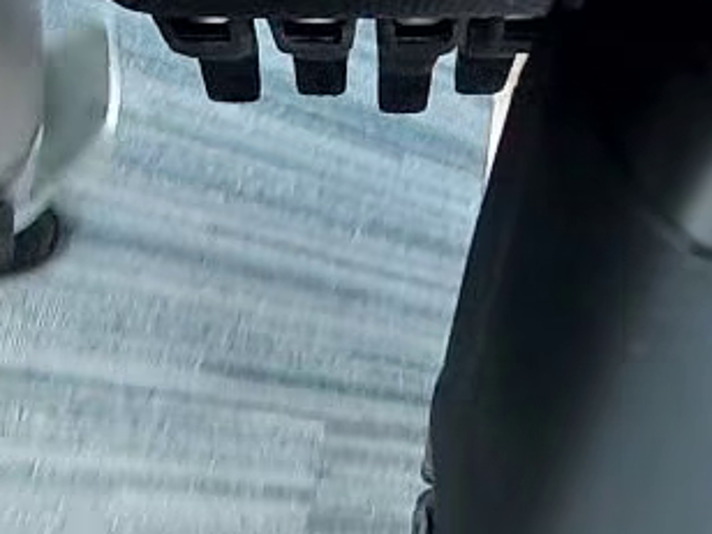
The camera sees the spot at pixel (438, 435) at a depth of 7.3 cm.
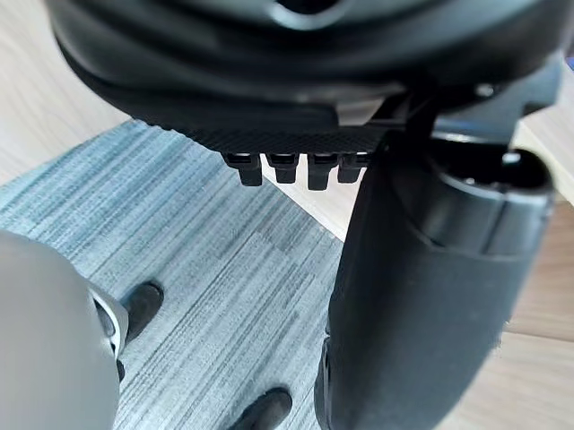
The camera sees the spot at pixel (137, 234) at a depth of 53.2 cm.
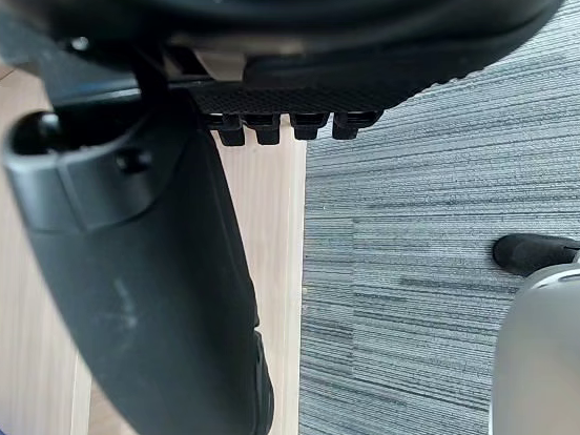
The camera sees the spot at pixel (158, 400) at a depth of 6.7 cm.
